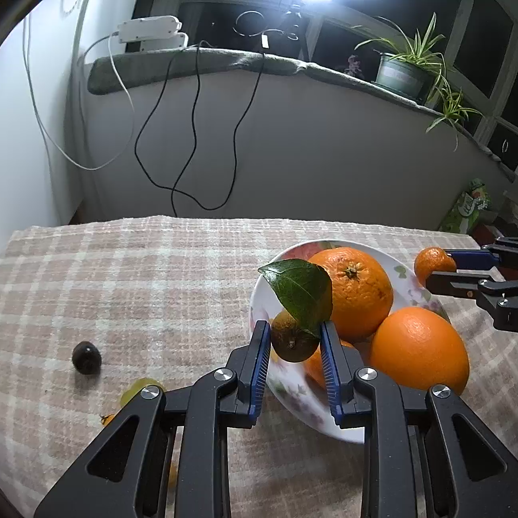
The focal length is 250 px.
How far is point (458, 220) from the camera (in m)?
0.781
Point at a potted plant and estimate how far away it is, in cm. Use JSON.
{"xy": [409, 72], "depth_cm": 43.3}
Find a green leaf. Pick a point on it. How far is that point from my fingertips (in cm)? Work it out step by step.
Where the fingertips would meet: pixel (294, 328), depth ≈ 13.1 cm
Green leaf: pixel (301, 285), depth ≈ 10.5 cm
Forward = object depth - fingertip depth = 10.5 - 13.1 = -2.6 cm
Right of the fingertips ≈ 0.3 cm
Down from the fingertips ≈ -2.6 cm
Distance = sqrt(forward^2 + right^2 + down^2) = sqrt((-2.6)^2 + 0.3^2 + (-2.6)^2) = 3.7 cm
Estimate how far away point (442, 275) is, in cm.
16.1
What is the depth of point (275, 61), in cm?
34.0
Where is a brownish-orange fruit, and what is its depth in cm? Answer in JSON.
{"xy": [363, 290], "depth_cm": 15.3}
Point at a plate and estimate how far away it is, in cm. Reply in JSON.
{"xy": [294, 389], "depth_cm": 13.3}
